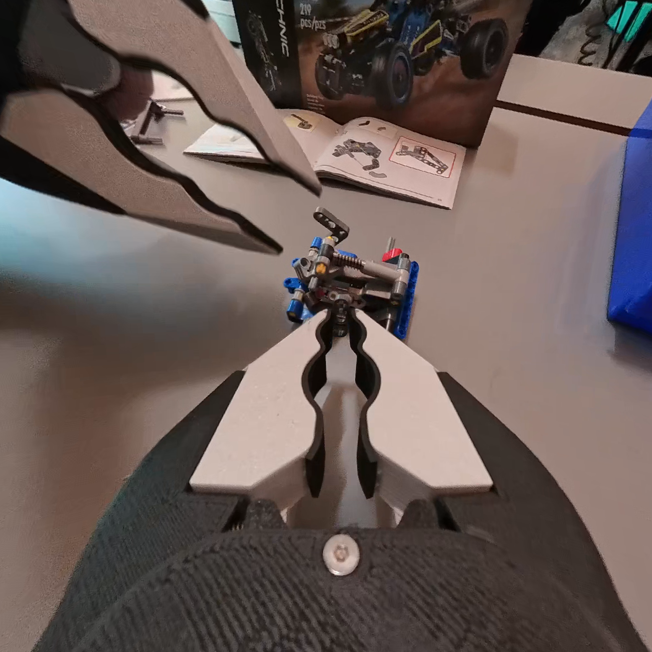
Q: How far does the spot at column 204, row 328 lie from the point of view of this shot?
A. 1295mm
B. 381mm
C. 703mm
D. 207mm
A: D
Q: Say how far the spot at column 75, row 435 is from the spot at column 204, row 328.
A. 87mm
B. 62mm
C. 31mm
D. 44mm
A: A
Q: Which one is farther, camera-wise: the spot at column 181, row 393 or the spot at column 313, row 361?
A. the spot at column 181, row 393
B. the spot at column 313, row 361
A: A
Q: Estimate depth: the spot at column 75, row 435.
A. 171mm
B. 38mm
C. 80mm
D. 18mm
A: A
Q: Let me know the depth of the spot at column 437, row 202.
A. 179mm
B. 587mm
C. 266mm
D. 395mm
A: C
Q: How far is the spot at column 301, row 192 from where the picture was taken?
A. 455mm
B. 285mm
A: B
Q: Measure how far the spot at column 437, row 202 and the spot at column 181, row 393 are from each other.
A. 246mm
B. 799mm
C. 444mm
A: A
Q: Tell me the distance between the camera and the spot at column 571, row 5.
A. 2393mm
B. 1442mm
C. 869mm
A: B
